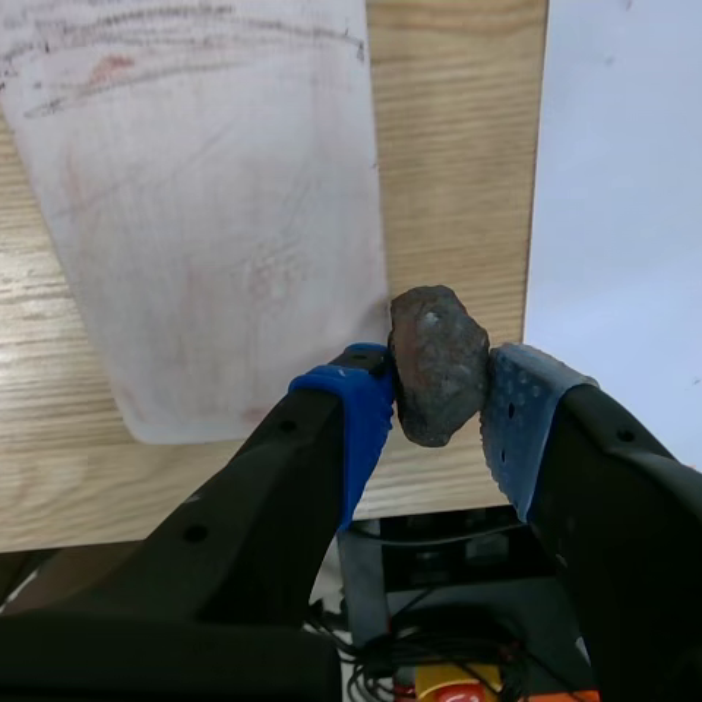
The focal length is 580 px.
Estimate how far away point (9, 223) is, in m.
0.117
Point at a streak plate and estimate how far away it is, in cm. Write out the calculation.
Location: (209, 205)
Edge pixels: (46, 224), (379, 199)
Size in the image = √((379 − 46)² + (224 − 199)²) = 334 px
Real size ≈ 6.3 cm
Distance = focal length × real size / size in the image = 580 × 6.3 / 334 = 10.9 cm
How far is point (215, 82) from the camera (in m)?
0.097
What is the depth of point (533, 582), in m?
0.400
